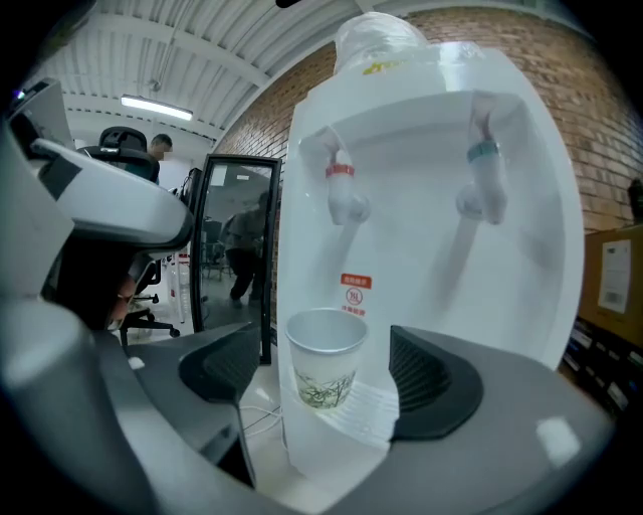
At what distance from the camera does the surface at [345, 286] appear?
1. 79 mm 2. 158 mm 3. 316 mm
2
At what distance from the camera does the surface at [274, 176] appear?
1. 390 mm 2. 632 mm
2
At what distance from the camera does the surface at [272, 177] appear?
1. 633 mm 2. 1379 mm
1
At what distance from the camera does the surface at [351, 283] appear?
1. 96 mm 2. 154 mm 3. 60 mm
2
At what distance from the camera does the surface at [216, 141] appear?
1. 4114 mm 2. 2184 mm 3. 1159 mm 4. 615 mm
2
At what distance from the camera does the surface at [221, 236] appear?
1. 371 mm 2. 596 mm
2
